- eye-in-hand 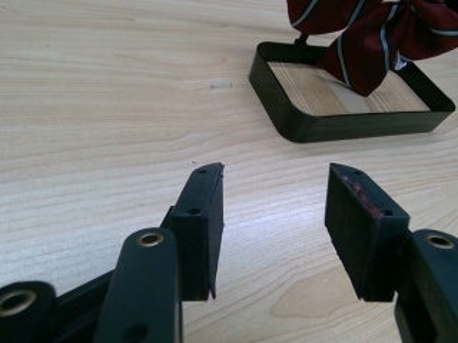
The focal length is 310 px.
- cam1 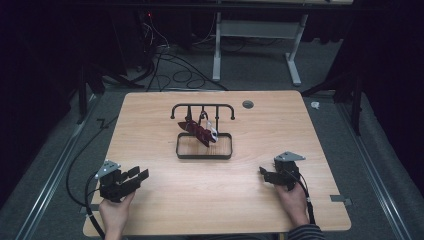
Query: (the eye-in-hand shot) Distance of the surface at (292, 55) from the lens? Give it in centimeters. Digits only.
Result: 29.8
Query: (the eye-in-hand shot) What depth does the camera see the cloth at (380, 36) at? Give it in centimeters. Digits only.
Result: 25.4
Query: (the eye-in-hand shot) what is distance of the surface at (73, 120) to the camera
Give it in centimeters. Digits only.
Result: 20.9
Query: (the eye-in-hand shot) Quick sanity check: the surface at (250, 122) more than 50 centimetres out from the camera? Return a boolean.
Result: False
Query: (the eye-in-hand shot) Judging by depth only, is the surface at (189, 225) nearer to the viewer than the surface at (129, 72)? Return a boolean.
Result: True
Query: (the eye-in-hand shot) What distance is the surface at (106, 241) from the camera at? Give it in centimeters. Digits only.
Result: 16.7
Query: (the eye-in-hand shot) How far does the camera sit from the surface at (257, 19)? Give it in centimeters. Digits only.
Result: 36.7
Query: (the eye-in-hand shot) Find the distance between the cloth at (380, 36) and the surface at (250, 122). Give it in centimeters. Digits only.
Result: 13.2
